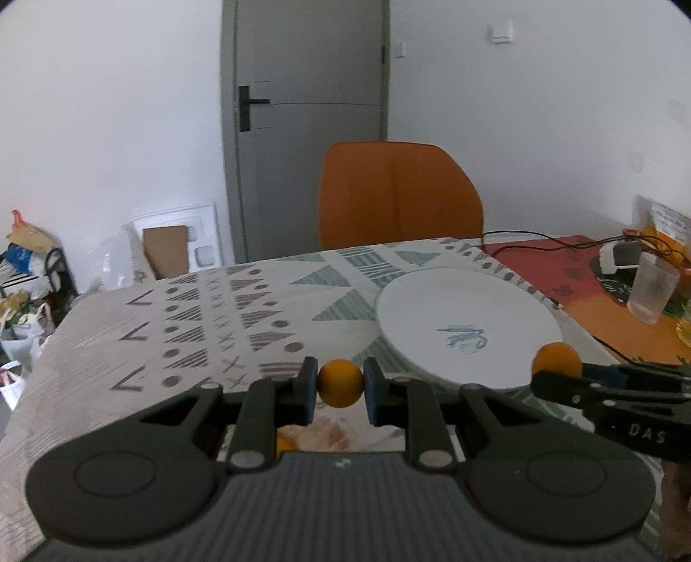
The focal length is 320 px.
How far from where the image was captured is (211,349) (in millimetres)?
314

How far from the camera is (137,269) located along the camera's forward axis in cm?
133.4

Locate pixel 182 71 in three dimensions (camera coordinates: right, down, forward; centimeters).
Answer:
(-77.8, -105.1, 115.3)

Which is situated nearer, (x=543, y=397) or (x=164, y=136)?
(x=543, y=397)

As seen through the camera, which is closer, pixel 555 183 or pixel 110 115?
pixel 555 183

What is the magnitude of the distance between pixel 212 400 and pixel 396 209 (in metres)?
0.81

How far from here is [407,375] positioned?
29.6 centimetres

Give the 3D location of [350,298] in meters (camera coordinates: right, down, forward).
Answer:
(0.008, 0.012, 0.408)

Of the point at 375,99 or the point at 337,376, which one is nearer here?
the point at 337,376

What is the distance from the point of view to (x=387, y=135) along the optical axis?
1689mm

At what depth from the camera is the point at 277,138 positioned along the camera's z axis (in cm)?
149.7

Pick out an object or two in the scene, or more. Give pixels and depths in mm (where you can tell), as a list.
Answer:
- white plate [469, 320]: 363 mm
- drinking glass [652, 288]
- rack [26, 277]
- orange chair [400, 195]: 830 mm
- small orange fruit [340, 383]: 127 mm

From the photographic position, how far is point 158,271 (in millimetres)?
1512

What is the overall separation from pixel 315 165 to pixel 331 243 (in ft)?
3.59

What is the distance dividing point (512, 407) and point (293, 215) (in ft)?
5.71

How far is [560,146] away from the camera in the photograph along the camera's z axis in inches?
29.59

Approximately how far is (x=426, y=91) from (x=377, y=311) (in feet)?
4.59

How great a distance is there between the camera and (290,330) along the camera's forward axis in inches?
13.67
